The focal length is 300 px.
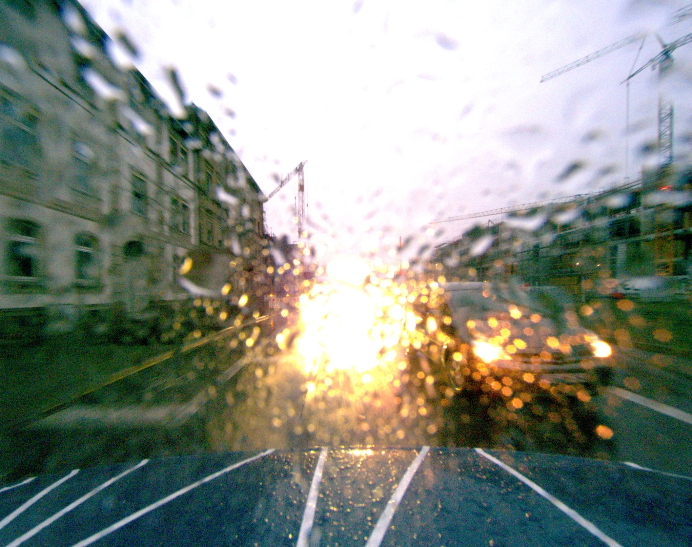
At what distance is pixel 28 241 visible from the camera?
9274 mm

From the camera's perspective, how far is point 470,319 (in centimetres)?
613

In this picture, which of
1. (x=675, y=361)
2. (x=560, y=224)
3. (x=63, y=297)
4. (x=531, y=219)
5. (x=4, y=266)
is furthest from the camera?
(x=531, y=219)

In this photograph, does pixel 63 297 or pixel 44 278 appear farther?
pixel 63 297

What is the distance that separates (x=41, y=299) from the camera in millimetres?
9362

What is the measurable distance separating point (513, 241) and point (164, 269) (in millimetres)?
83047

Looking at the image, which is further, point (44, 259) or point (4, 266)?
point (44, 259)

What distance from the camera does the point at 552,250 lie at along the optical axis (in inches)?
2626

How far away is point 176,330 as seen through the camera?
10156 mm

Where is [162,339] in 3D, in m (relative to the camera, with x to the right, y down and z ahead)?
(-5.50, 2.00, 8.43)

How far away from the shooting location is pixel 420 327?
5.75 metres

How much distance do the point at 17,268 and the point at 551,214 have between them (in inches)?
3146

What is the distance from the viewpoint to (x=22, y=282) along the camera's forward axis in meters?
8.95

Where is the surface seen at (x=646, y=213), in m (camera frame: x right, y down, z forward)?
(43.60, -8.47, 47.62)

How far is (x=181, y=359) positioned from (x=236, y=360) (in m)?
1.78

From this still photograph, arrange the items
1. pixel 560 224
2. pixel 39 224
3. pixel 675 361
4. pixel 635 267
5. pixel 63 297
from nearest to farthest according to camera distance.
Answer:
pixel 675 361, pixel 39 224, pixel 63 297, pixel 635 267, pixel 560 224

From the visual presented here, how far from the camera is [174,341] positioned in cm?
856

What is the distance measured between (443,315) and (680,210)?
56.3 metres

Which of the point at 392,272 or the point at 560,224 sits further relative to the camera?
the point at 560,224

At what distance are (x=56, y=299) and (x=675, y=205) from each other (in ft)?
209

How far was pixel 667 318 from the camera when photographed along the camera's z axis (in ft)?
49.8

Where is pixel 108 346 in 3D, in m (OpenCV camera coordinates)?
(-6.96, 2.15, 8.11)

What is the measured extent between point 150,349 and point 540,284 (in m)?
85.2
